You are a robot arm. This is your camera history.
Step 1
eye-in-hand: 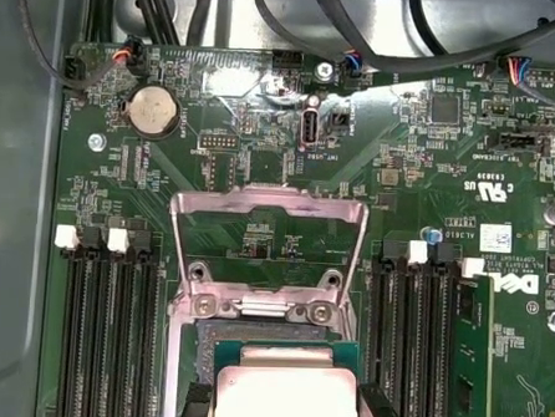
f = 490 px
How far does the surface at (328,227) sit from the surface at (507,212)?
About 8cm

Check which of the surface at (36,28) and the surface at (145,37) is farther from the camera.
The surface at (145,37)

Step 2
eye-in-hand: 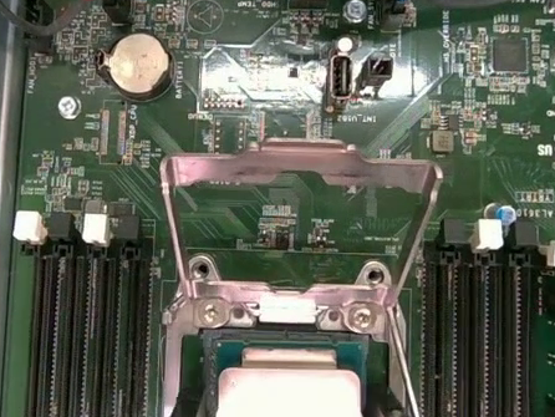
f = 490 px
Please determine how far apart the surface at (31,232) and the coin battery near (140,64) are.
About 6cm

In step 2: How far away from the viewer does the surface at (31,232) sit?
About 14cm

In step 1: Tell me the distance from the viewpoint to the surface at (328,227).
About 21cm

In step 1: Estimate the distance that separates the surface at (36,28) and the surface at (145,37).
About 5cm

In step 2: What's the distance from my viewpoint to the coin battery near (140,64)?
About 16cm

